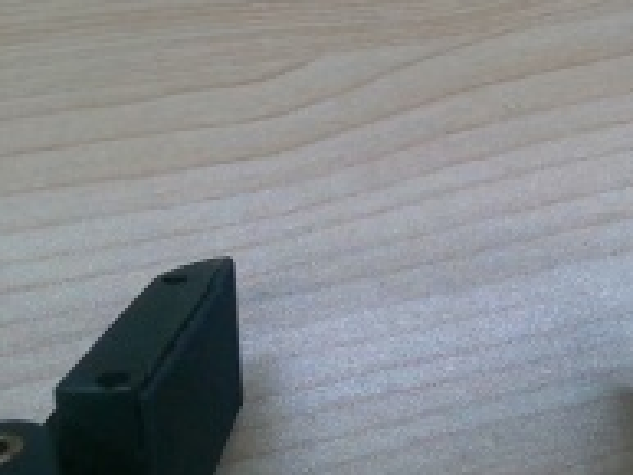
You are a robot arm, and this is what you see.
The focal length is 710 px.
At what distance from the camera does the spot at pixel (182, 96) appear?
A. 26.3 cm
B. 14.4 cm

B

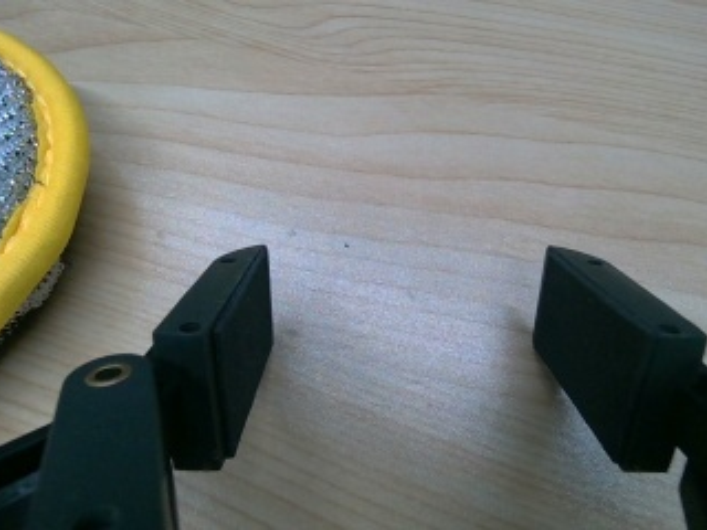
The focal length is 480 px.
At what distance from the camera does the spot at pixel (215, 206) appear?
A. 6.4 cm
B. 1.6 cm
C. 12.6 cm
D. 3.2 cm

C

